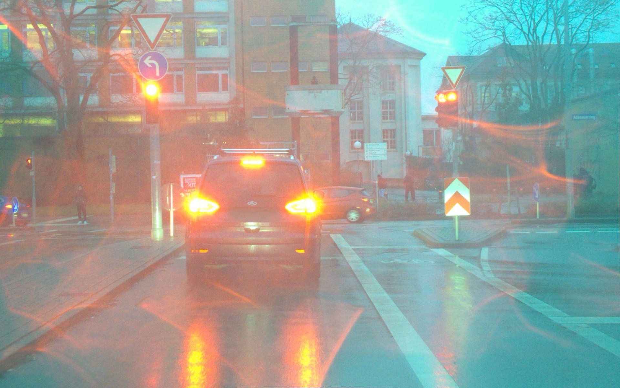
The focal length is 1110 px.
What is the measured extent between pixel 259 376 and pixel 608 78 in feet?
34.8

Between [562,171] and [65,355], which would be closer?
[65,355]

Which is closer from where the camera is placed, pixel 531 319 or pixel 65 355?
pixel 65 355

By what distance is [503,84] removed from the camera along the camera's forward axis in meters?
21.9

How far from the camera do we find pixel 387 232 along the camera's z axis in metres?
22.3

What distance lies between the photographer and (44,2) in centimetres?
2183

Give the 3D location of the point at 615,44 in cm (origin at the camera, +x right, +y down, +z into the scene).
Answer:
(595, -279, 2138)

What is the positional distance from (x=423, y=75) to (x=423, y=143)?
3511mm

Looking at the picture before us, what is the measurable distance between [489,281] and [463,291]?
0.57m

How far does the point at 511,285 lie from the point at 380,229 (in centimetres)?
281

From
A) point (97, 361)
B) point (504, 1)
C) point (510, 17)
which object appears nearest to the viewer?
point (97, 361)

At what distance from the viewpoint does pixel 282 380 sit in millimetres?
14313

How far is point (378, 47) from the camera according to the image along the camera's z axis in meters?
25.3

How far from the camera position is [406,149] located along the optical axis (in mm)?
22320

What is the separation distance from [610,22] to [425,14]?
4982 millimetres

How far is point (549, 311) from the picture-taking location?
21756 millimetres

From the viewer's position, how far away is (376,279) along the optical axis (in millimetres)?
22297

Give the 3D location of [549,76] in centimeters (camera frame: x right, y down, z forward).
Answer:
(477, -222, 2182)

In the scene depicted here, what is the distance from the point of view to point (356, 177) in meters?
22.4

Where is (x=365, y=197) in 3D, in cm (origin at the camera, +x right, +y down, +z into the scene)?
(117, 14, 2235)

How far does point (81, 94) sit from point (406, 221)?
6.97m

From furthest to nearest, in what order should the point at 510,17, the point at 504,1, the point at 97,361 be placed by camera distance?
1. the point at 504,1
2. the point at 510,17
3. the point at 97,361
